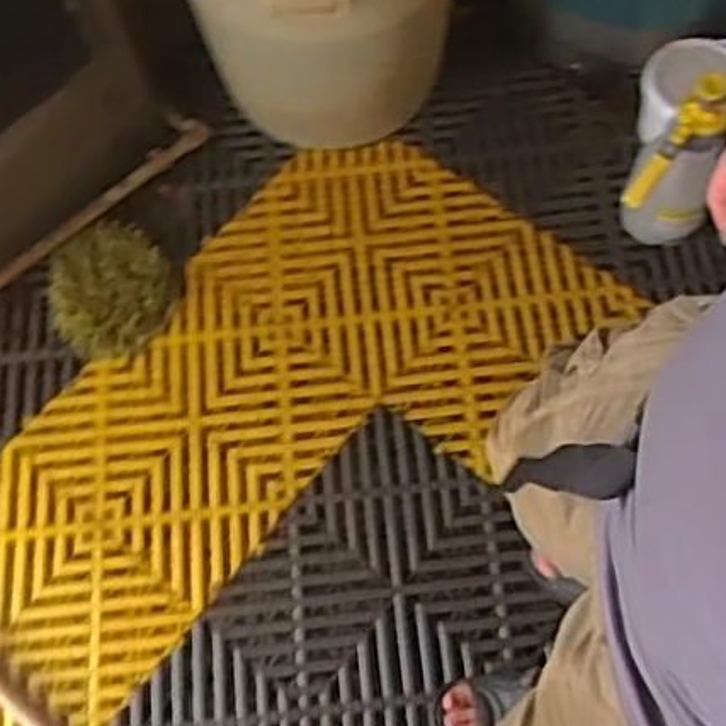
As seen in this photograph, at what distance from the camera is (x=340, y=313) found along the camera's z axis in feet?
5.360

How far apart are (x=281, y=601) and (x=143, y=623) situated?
0.191 metres

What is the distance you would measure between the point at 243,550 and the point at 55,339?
457mm

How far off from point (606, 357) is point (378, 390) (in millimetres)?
818

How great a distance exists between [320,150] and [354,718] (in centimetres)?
89.7

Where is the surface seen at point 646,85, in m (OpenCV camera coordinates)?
(0.463, -0.450, 1.597)

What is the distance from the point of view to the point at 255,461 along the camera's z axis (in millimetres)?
1544

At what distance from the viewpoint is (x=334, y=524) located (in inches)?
58.87

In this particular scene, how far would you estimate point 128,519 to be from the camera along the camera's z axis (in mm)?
1522

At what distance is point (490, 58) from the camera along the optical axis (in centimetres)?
213.6

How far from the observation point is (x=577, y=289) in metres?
1.617

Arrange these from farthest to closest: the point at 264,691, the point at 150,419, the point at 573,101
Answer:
the point at 573,101, the point at 150,419, the point at 264,691

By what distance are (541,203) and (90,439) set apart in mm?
816

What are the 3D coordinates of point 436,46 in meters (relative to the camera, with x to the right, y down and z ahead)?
(0.117, -0.502, 1.559)

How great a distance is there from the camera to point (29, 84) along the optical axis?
1426mm

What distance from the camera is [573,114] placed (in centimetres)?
174.5

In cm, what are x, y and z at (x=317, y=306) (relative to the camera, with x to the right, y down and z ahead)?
(-7.3, -9.3, 164.2)

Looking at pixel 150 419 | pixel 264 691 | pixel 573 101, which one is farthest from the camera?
pixel 573 101

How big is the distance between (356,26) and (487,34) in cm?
75.1

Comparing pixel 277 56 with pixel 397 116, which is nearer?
pixel 277 56

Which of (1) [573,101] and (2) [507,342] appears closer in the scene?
(2) [507,342]

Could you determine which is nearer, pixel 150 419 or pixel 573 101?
pixel 150 419

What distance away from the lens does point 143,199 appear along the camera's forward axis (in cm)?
169.7
